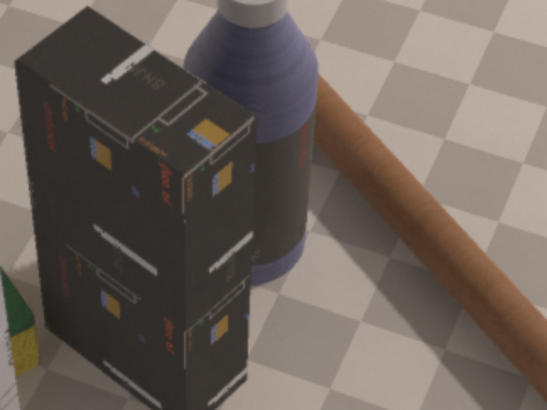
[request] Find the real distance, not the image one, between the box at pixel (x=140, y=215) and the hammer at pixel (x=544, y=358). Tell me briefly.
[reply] Somewhere around 20.9 centimetres.
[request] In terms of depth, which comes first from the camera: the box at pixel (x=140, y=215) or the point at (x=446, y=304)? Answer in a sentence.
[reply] I'd say the box at pixel (x=140, y=215).
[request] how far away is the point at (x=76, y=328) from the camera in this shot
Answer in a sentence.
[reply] It's roughly 80.2 centimetres from the lens.
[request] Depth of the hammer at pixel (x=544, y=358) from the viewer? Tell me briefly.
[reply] Approximately 79.8 centimetres.
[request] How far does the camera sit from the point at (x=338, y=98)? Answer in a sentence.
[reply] It's about 89.3 centimetres away.
